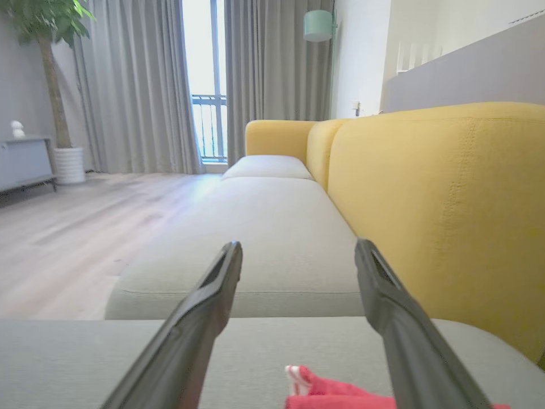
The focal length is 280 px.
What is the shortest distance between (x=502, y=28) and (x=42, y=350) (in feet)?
5.261

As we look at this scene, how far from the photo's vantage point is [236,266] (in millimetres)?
104

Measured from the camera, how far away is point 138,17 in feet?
10.834

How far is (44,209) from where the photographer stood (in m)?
2.152

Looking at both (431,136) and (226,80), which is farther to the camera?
(226,80)

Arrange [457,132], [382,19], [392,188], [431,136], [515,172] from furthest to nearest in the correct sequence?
[382,19] > [392,188] > [431,136] > [457,132] > [515,172]

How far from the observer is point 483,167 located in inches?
15.89

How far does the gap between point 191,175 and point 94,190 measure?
1071 mm

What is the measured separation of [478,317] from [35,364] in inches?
25.56

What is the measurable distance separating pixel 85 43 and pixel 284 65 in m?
2.264

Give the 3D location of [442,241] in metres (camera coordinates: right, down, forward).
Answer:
(0.287, 0.061, 0.446)

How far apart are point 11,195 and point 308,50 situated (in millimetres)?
3303

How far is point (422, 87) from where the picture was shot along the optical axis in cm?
115.5

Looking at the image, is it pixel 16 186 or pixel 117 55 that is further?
pixel 117 55

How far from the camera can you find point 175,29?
331.2cm

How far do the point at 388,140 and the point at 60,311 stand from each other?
3.941ft

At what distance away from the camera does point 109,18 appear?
10.876 ft

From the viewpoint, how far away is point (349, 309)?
0.499 metres

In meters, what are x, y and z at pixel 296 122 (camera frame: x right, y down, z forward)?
(0.232, -0.764, 2.690)

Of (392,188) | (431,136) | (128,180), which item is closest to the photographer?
(431,136)

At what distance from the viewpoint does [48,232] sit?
5.656 feet

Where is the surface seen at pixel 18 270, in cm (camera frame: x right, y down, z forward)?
(-113.6, 29.3, 127.7)

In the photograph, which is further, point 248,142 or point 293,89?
point 293,89
